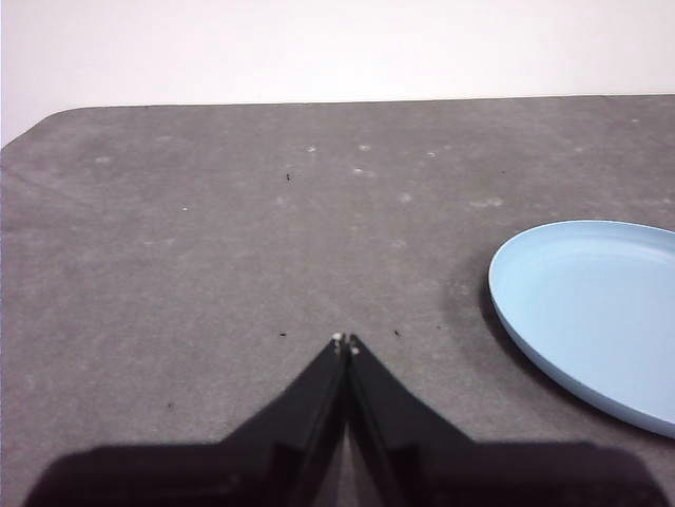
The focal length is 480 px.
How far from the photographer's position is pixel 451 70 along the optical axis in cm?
74.7

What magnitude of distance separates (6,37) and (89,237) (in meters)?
0.45

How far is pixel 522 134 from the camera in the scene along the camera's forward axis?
636 mm

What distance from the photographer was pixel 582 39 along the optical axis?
29.13 inches

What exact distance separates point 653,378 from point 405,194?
27.2 cm

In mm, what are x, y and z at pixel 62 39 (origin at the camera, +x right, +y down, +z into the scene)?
(-392, -298, 665)

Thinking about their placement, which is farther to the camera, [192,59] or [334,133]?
[192,59]

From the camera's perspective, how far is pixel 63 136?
2.011ft

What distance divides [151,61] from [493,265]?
1.963 feet

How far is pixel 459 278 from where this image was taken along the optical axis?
1.202ft

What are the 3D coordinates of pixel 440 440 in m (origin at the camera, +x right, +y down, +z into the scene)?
(0.015, 0.030, 0.078)

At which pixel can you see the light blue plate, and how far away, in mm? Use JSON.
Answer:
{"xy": [597, 313], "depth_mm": 325}

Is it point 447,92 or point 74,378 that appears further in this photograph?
point 447,92

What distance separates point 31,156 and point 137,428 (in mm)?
445

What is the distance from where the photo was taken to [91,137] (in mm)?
610

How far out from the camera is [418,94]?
0.76 meters

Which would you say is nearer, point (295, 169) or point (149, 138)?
point (295, 169)

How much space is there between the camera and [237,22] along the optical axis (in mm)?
680
